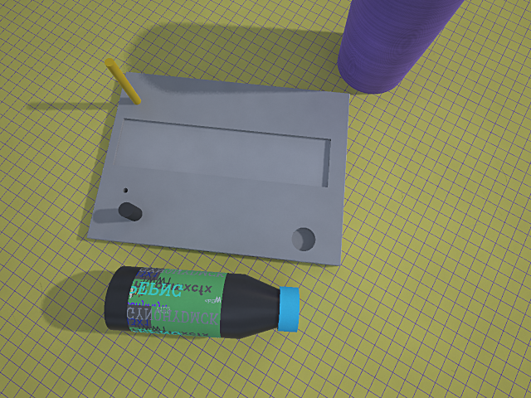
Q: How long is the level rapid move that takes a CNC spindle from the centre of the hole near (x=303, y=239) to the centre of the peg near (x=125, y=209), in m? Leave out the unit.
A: 0.13
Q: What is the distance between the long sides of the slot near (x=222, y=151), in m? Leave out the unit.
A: 0.04
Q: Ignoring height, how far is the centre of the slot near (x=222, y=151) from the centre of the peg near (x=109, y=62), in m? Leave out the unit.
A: 0.09
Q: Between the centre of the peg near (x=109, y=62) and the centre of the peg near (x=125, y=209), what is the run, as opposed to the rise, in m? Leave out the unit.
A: 0.10
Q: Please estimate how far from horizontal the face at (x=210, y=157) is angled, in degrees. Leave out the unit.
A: 0
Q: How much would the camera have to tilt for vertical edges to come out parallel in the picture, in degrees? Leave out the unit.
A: 76
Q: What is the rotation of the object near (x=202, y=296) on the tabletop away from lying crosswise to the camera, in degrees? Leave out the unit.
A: 4
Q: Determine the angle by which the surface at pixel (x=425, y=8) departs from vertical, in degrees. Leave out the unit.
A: 1
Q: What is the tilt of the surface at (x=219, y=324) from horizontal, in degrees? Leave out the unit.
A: 31
